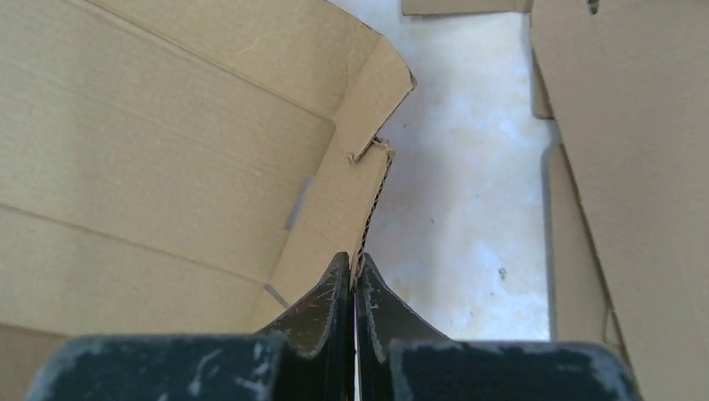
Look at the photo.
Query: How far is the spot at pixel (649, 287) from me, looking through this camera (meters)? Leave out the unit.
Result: 0.165
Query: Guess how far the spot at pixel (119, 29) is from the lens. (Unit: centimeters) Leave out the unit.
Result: 18.8
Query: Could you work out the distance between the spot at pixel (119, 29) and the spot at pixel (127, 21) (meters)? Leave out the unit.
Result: 0.006
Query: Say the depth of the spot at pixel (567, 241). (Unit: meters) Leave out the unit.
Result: 0.179
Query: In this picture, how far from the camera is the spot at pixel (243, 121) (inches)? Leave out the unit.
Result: 8.0
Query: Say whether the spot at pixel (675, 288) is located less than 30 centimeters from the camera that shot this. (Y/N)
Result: Y
